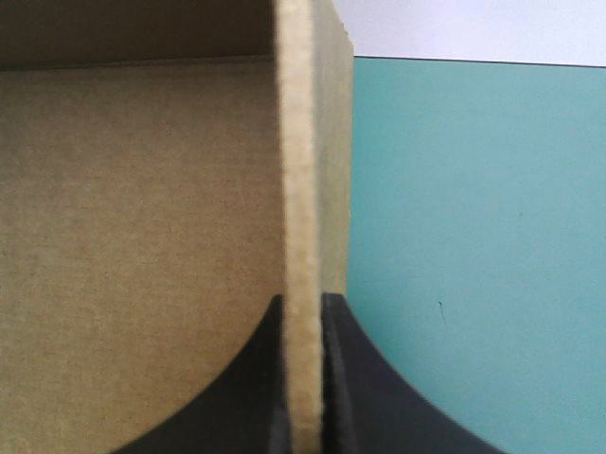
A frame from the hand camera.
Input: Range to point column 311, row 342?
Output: 7.3 cm
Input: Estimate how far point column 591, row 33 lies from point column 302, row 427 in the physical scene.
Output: 44.6 cm
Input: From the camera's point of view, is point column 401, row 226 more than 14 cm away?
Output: yes
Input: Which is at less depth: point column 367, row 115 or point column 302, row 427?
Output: point column 302, row 427
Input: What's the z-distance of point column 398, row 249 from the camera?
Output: 34.4 cm
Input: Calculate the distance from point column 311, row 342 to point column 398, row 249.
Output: 28.0 cm
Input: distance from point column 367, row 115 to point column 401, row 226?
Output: 11.2 cm
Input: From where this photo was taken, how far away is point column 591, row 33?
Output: 40.1 cm
